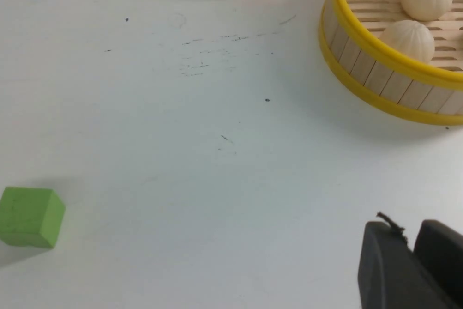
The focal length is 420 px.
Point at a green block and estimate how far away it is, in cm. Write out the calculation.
Location: (29, 216)
Edges: (25, 246), (30, 187)
Size in pixels = sqrt((30 - 25)^2 + (246 - 187)^2) = 59 px
Physical size: about 4.3 cm
Depth = focal length * physical size / size in pixels = 420 * 4.3 / 59 = 30.6 cm
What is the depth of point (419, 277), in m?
0.089
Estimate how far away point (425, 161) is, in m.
0.383
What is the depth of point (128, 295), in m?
0.298
